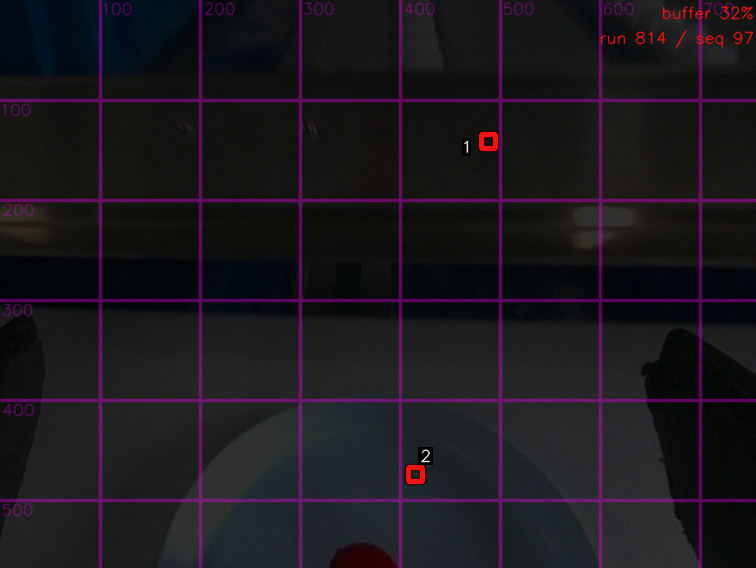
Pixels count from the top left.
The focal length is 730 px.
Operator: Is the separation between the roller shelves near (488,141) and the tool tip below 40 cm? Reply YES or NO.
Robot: YES
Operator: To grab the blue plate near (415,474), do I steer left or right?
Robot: right
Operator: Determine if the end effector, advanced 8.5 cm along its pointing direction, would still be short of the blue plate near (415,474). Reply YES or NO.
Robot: YES
